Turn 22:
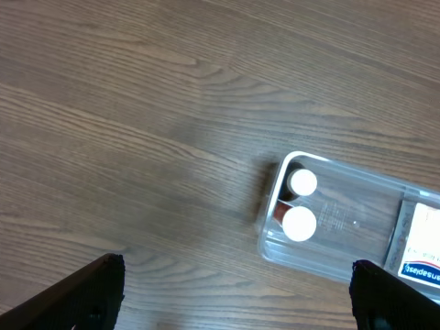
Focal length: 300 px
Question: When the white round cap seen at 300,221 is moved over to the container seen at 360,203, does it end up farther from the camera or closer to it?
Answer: farther

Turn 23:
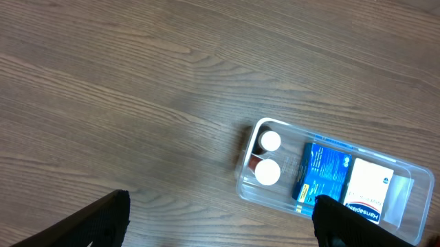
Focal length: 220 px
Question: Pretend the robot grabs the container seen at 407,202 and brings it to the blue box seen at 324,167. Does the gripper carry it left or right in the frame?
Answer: left

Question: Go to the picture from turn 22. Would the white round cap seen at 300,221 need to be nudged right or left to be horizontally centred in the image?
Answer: left

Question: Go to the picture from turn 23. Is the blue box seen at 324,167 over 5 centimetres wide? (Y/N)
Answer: Y

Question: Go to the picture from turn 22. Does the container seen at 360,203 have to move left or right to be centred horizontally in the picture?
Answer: left

